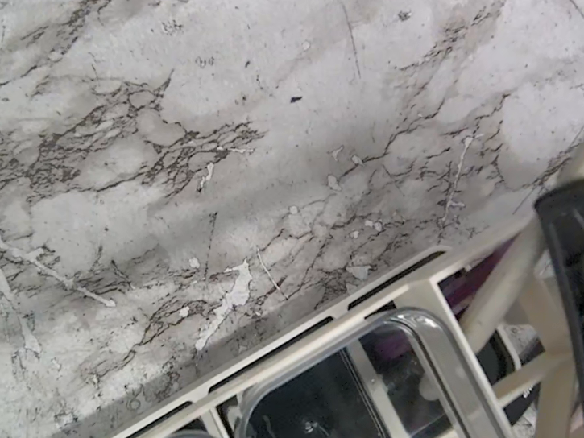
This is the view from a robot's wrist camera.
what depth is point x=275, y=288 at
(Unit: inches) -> The z-distance from the camera to point x=275, y=288 is 10.8 in.
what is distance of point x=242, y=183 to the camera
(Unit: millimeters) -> Measured from the camera, point x=242, y=183 is 282 mm away.
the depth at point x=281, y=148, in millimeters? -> The depth of point x=281, y=148 is 291 mm.
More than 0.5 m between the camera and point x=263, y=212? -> No.
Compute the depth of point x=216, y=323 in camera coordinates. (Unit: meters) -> Point x=216, y=323 has a depth from the camera of 0.264 m.
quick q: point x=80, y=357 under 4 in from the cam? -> No.
